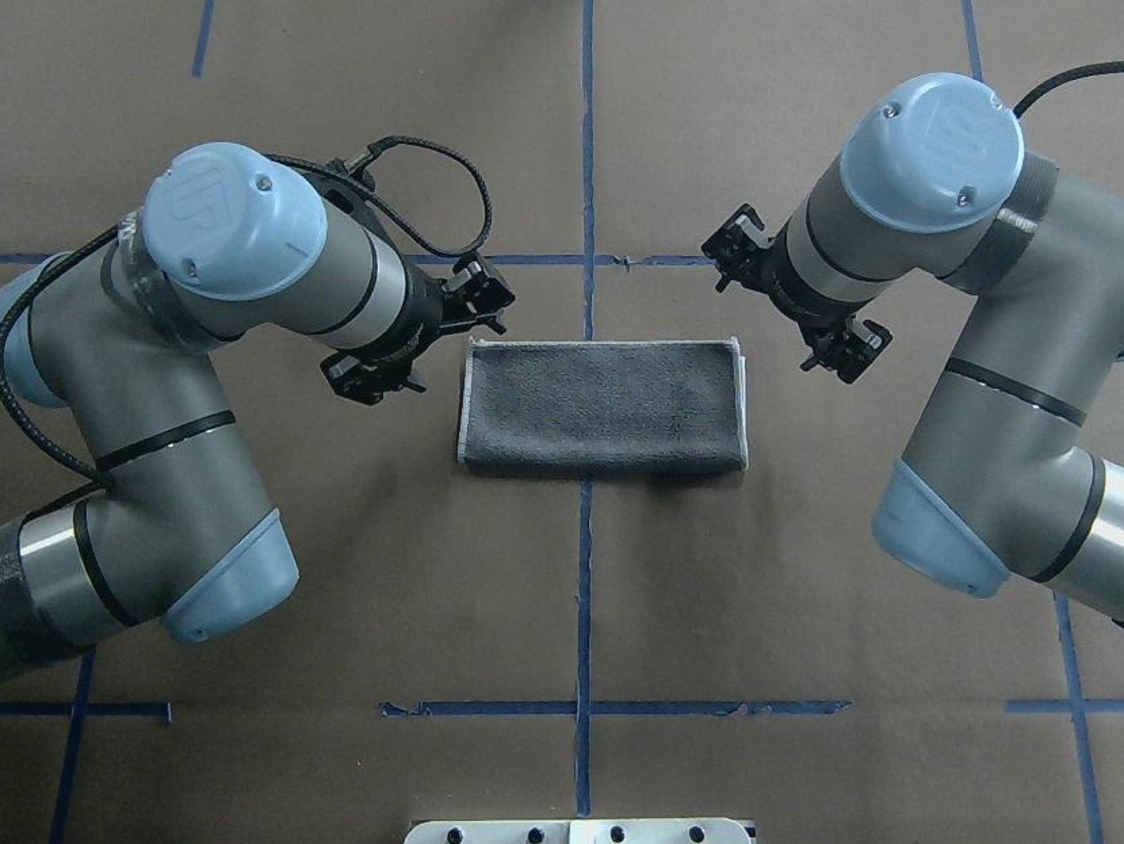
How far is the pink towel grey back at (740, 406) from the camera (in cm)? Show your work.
Physical span ≈ 11.8 cm
Edges: (731, 342), (748, 470)
Span in pixels = √((748 - 731)² + (470 - 342)²) = 129 px
Focal length ≈ 950 px
Distance = focal length × physical span / span in pixels = 950 × 11.8 / 129 = 86.9 cm
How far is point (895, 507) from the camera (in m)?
0.503
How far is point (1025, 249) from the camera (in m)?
0.470
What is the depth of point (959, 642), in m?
0.777
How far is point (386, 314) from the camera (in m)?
0.581
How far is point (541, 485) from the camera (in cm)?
82.1
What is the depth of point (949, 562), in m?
0.484
